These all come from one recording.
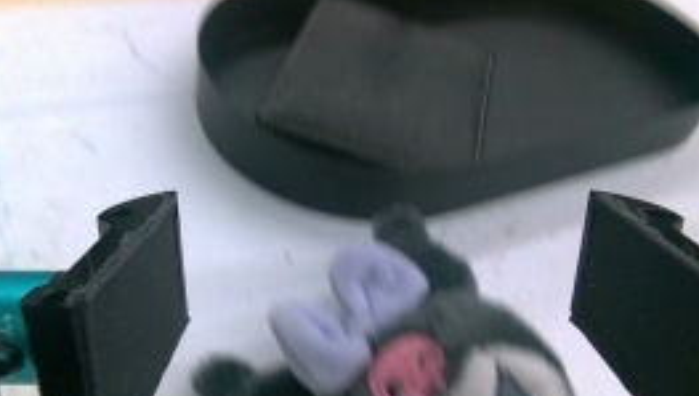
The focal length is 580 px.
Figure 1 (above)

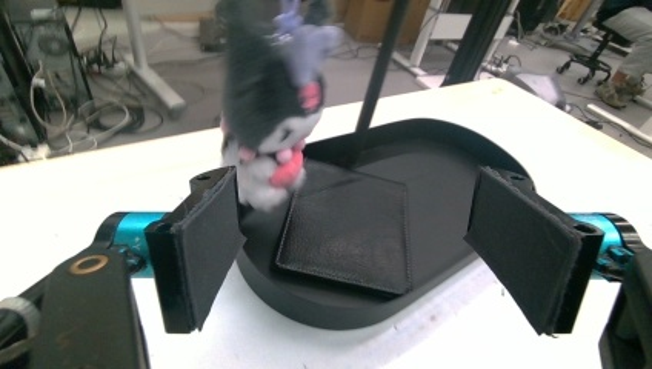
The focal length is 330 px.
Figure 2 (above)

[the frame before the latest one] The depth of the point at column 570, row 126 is 0.308 metres.
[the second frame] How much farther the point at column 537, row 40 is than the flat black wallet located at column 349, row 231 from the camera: 3.113 metres.
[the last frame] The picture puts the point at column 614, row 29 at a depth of 2.425 metres.
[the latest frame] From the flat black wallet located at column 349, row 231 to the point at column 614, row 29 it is 3.232 metres.
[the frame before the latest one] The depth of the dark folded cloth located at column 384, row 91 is 0.266 metres.
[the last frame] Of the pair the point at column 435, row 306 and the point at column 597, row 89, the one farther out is the point at column 597, row 89.
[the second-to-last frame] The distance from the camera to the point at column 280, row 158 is 0.216 metres.
